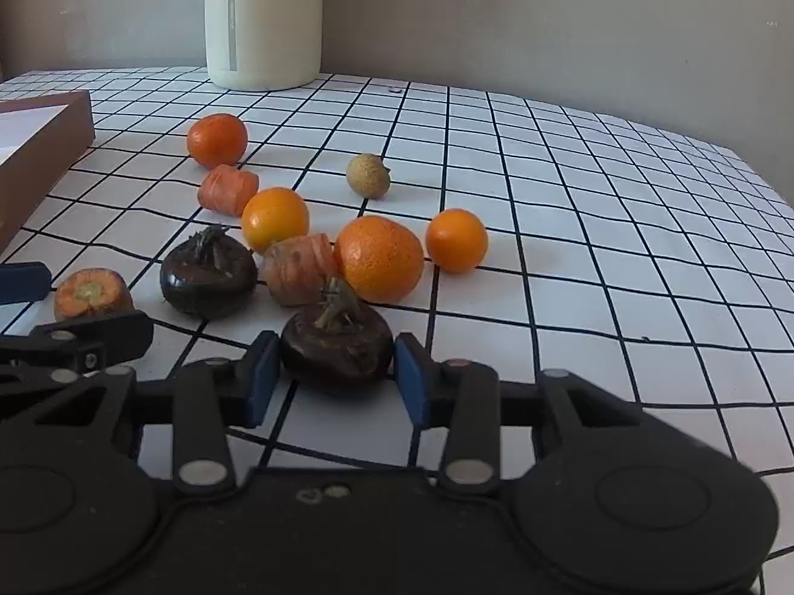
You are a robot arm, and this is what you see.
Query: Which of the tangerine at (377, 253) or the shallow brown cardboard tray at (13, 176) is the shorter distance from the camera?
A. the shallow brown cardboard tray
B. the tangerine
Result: B
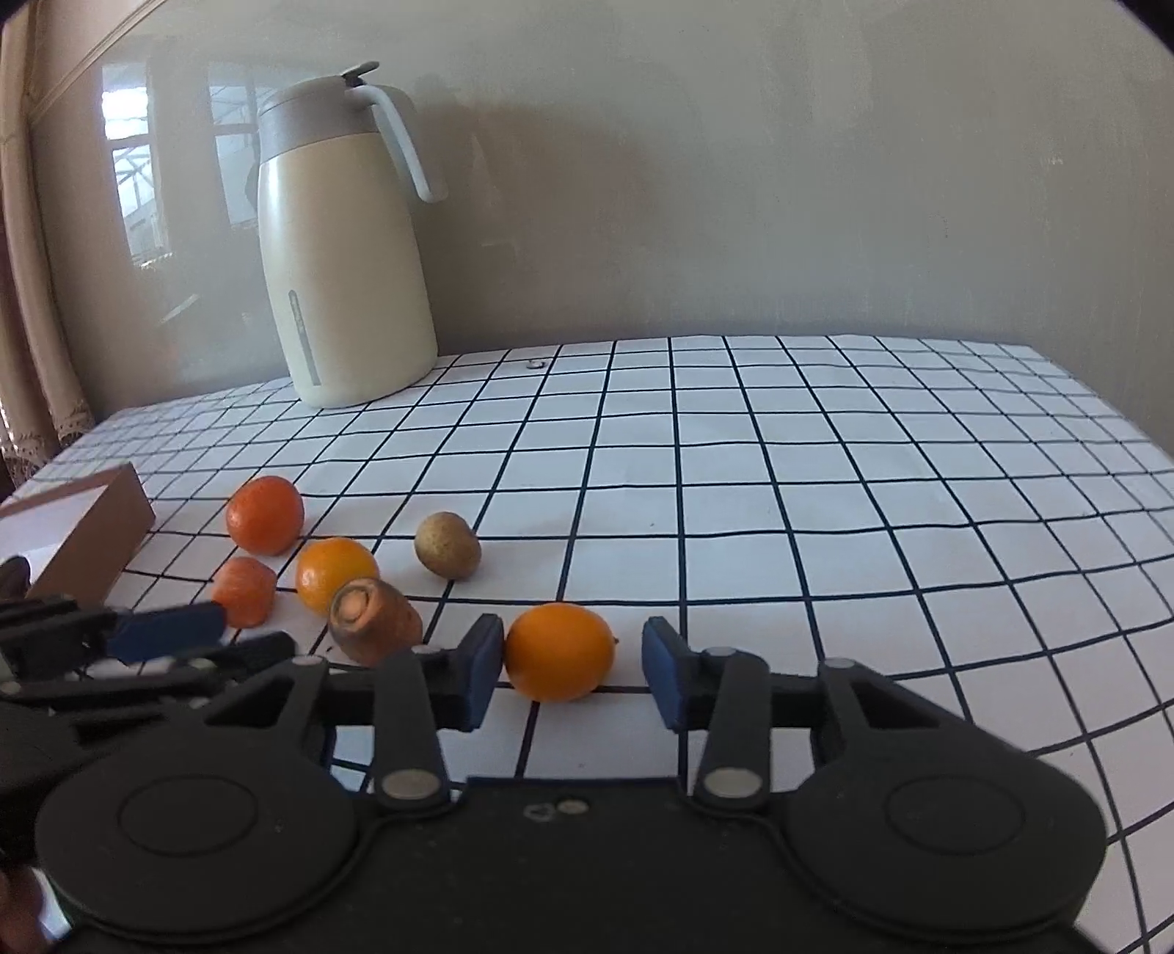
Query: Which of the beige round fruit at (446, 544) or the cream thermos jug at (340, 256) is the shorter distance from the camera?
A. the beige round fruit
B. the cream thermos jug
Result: A
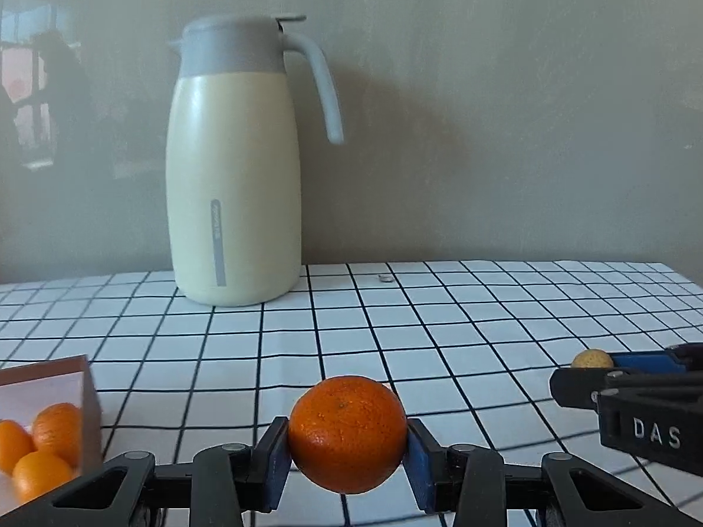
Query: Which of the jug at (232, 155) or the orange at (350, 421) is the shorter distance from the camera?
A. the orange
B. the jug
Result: A
